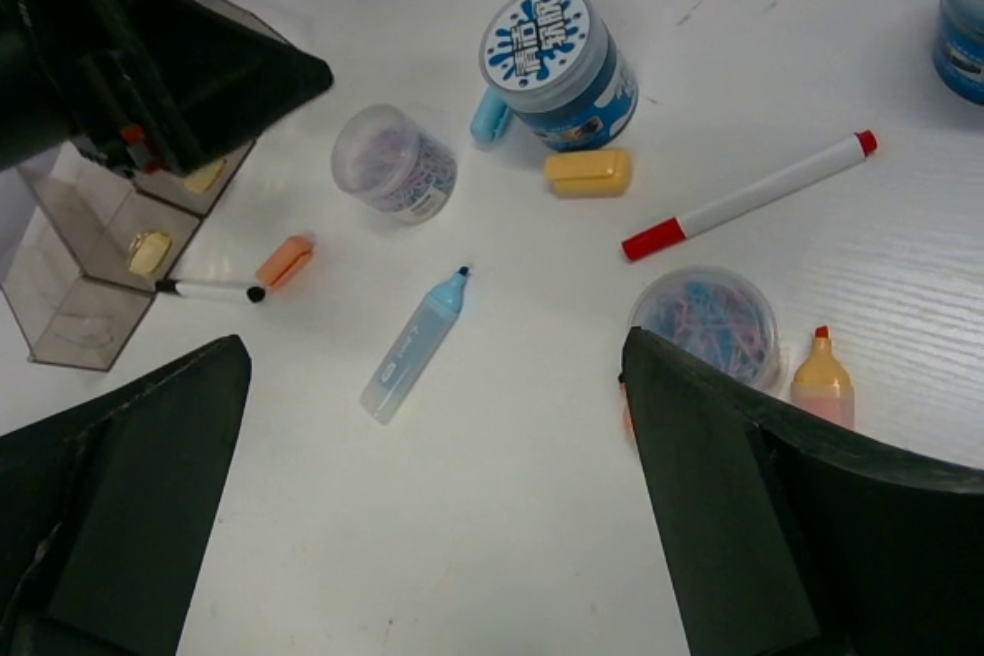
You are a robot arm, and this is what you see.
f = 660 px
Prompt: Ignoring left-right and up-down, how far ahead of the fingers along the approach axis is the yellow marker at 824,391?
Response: roughly 51 millimetres

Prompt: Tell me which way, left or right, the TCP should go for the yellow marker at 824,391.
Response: right

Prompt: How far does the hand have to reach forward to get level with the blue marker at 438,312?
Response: roughly 140 millimetres

